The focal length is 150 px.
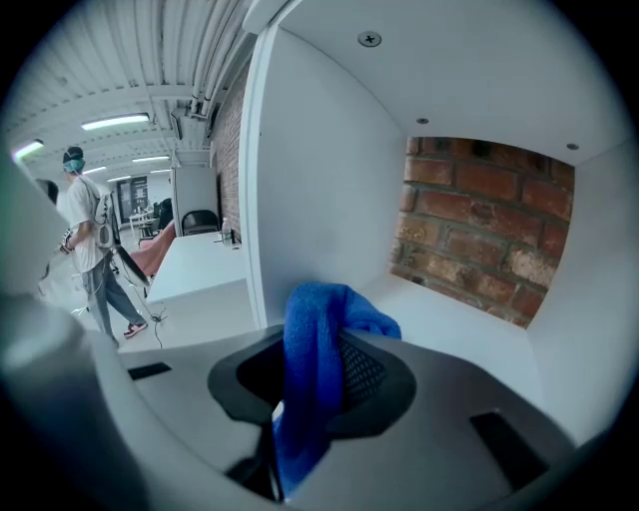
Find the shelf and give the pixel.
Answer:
[469,328]

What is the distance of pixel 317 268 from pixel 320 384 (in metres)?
0.087

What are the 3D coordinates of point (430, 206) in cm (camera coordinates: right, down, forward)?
(22.0, -9.1, 24.6)

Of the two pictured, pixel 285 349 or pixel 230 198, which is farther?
pixel 230 198

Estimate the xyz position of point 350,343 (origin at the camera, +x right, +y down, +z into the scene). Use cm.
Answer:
(2.0, 5.6, 8.3)

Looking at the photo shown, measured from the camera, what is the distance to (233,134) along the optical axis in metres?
1.064

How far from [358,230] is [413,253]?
0.216 meters

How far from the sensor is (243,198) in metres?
0.086

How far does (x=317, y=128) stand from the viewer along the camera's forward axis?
8.2 cm

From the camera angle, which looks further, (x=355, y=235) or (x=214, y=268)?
(x=214, y=268)

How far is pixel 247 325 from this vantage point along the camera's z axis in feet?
2.145

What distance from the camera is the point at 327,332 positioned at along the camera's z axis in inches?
3.73

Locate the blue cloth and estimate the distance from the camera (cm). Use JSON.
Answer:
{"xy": [312, 328], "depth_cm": 9.3}

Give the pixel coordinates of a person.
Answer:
(90, 240)

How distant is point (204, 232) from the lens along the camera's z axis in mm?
1618

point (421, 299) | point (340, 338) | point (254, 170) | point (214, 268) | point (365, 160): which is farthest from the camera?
point (214, 268)

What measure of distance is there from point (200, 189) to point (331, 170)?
7.046 ft

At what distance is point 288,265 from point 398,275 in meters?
0.311

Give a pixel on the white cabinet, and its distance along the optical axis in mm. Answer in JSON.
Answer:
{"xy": [320, 190], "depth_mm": 102}

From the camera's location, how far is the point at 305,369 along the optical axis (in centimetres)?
8.6

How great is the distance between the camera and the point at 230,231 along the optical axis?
1.090m
